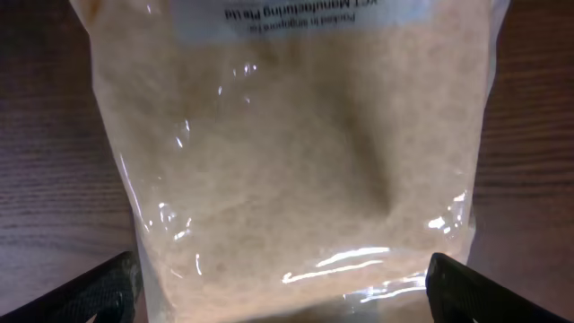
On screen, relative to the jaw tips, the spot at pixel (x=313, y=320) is lower.
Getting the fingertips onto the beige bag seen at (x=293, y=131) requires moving 0 centimeters to the right, 4 centimeters up and 2 centimeters forward.
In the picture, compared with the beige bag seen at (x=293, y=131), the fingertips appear lower.
